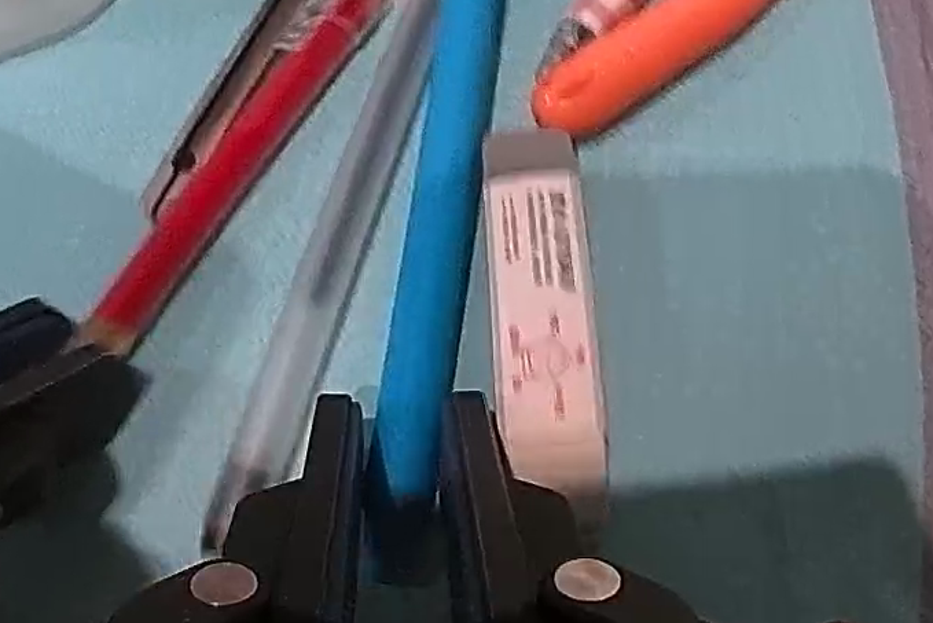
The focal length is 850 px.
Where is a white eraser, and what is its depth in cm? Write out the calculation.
Position in the image: (539, 318)
Opposite edges: (490, 328), (594, 319)
Apparent size = √((594 − 490)² + (328 − 319)²) = 104 px
Real size ≈ 1.6 cm
Distance = focal length × real size / apparent size = 850 × 1.6 / 104 = 13.1 cm
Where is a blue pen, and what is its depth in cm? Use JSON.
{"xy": [452, 139], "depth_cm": 14.7}
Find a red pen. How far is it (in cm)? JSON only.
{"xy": [253, 156], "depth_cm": 15.9}
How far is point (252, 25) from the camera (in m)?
0.176
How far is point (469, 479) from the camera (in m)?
0.099
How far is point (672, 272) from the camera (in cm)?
13.5
